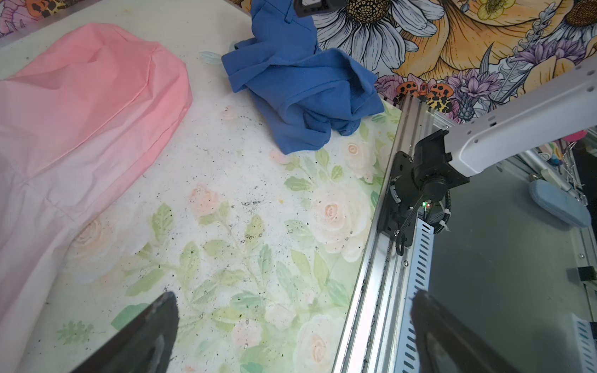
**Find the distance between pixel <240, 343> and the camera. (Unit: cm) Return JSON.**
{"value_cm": 32.7}

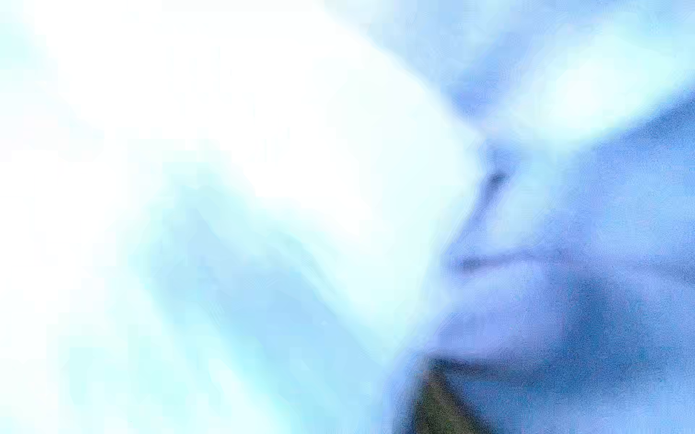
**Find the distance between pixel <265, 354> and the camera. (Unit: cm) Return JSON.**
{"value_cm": 9.0}

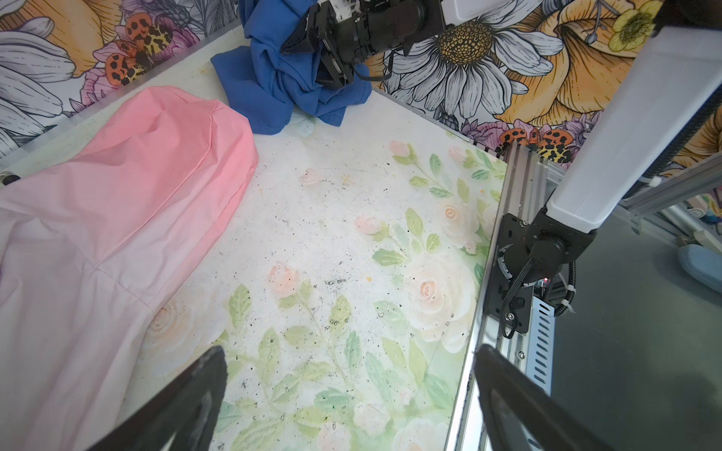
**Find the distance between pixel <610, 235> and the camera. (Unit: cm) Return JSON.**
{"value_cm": 52.1}

